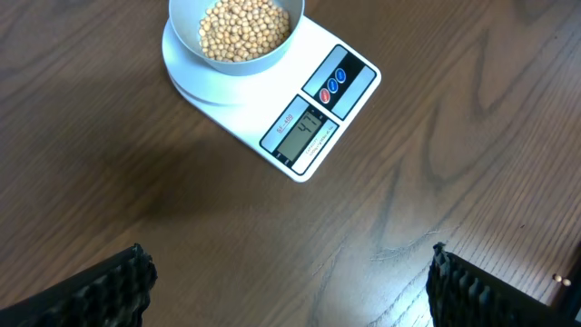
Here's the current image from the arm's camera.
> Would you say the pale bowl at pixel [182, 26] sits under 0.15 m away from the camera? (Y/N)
N
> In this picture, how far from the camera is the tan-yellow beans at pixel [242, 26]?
Approx. 0.287 m
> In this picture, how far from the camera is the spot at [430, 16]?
Approx. 0.351 m
